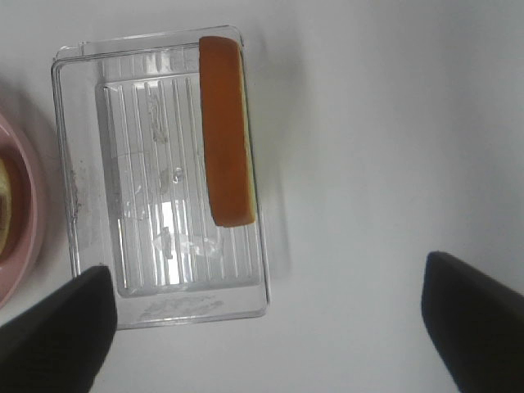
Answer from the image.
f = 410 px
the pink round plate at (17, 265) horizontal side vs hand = Left.
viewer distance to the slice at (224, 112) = 20.2 cm.
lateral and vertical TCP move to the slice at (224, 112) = 1.6 cm to the left and 3.2 cm up.
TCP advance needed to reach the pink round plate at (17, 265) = 17.9 cm.
